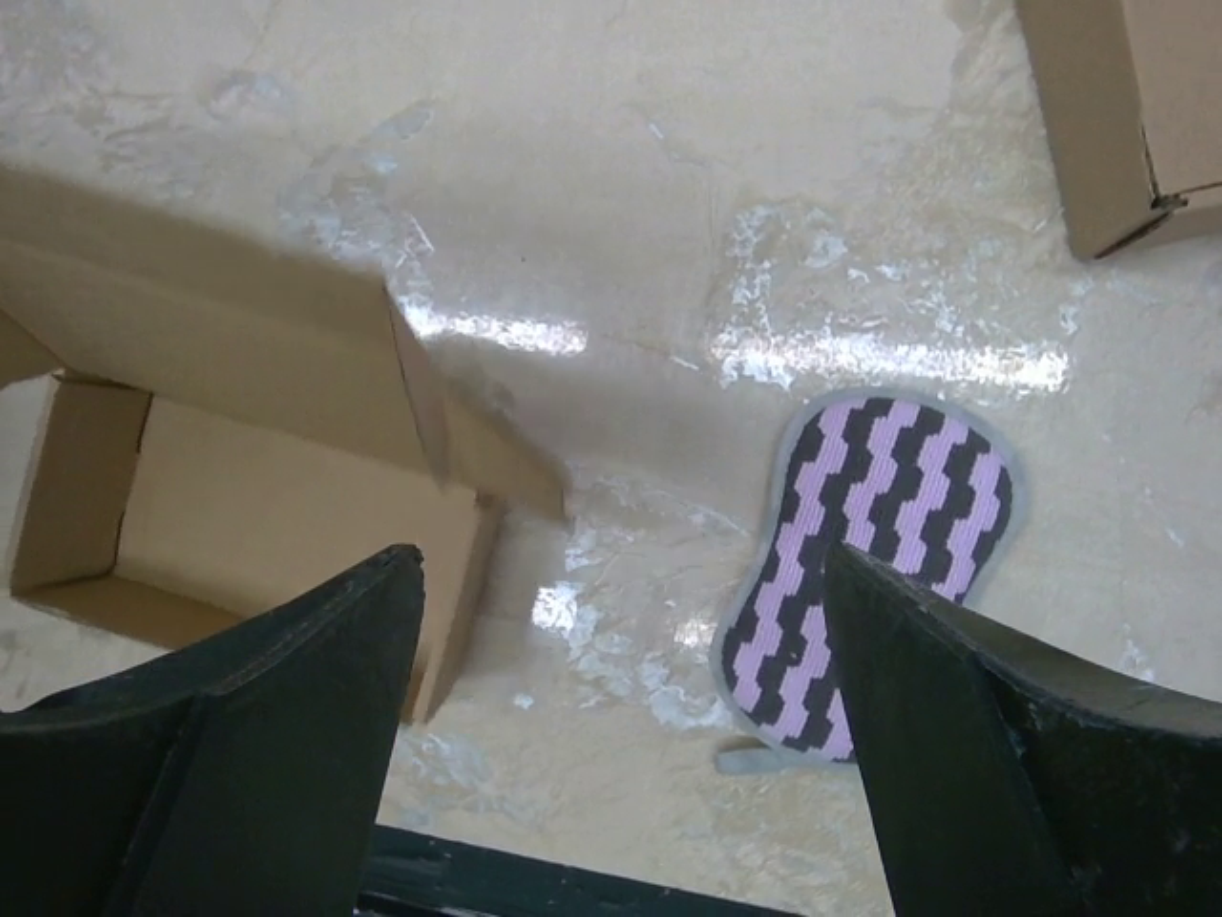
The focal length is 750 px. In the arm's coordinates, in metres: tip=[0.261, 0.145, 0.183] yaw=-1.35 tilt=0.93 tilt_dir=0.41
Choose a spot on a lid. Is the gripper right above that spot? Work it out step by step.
Lid: at (149, 300)
Where the gripper would land: (721, 526)
Gap right in the image ≈ -0.143 m
Gap up in the image ≈ 0.067 m
Image right, in the arm's axes = (cos(yaw), sin(yaw)) = (cos(-1.35), sin(-1.35)) = (0.219, -0.976)
Image up, in the arm's axes = (-sin(yaw), cos(yaw)) = (0.976, 0.219)
Move = gap right × image right + gap up × image up = -0.143 × (0.219, -0.976) + 0.067 × (0.976, 0.219) = (0.034, 0.154) m
Target = tip + move = (0.261, 0.145) + (0.034, 0.154) = (0.295, 0.299) m
Length of the move = √(0.034² + 0.154²) = 0.158 m
Lined up (within 0.02 m)? 0.158 ≥ 0.02, so no
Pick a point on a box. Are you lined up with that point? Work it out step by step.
Box: at (252, 428)
Where the gripper would land: (721, 526)
Gap right in the image ≈ -0.212 m
Gap up in the image ≈ 0.042 m
Image right, in the arm's axes = (cos(yaw), sin(yaw)) = (cos(-1.35), sin(-1.35)) = (0.219, -0.976)
Image up, in the arm's axes = (-sin(yaw), cos(yaw)) = (0.976, 0.219)
Move = gap right × image right + gap up × image up = -0.212 × (0.219, -0.976) + 0.042 × (0.976, 0.219) = (-0.005, 0.216) m
Target = tip + move = (0.261, 0.145) + (-0.005, 0.216) = (0.256, 0.361) m
Length of the move = √((-0.005)² + 0.216²) = 0.216 m
Lined up (within 0.02 m)? 0.216 ≥ 0.02, so no
